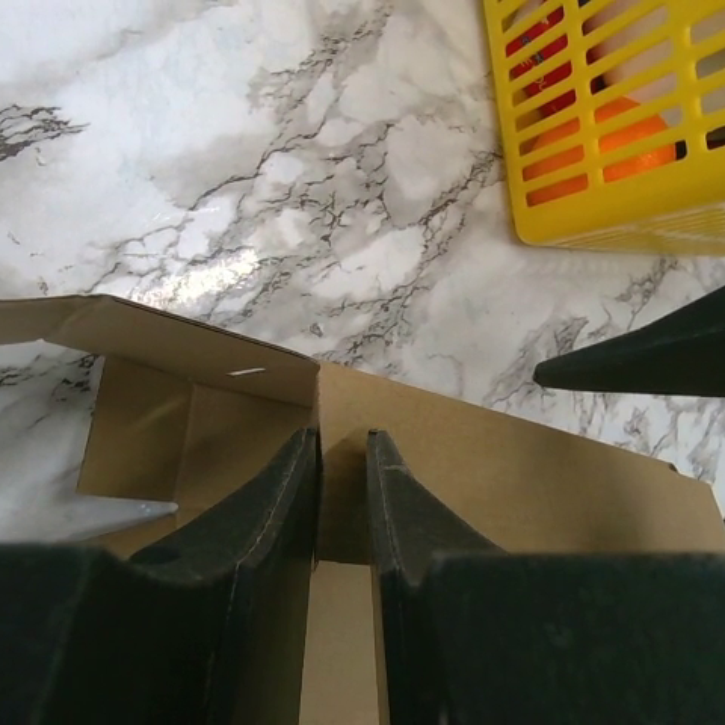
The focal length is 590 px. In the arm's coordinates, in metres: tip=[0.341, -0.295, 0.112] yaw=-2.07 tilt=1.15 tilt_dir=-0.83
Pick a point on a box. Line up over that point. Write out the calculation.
Box: pixel (200, 401)
Going straight down, the gripper lands at: (341, 444)
Offset right in the picture ~ -0.003 m
Offset up in the picture ~ 0.020 m
Picture right, in the arm's axes = (cos(yaw), sin(yaw)) = (cos(-2.07), sin(-2.07)) = (-0.479, -0.878)
Picture up, in the arm's axes = (-sin(yaw), cos(yaw)) = (0.878, -0.479)
Move = offset right * picture right + offset up * picture up = -0.003 * (-0.479, -0.878) + 0.020 * (0.878, -0.479) = (0.019, -0.007) m
Goal = tip + move = (0.341, -0.295) + (0.019, -0.007) = (0.360, -0.302) m
Length of the move = sqrt(0.019**2 + (-0.007)**2) = 0.02025 m
Lined up already (within 0.02 m)? 0.02025 >= 0.02, so no
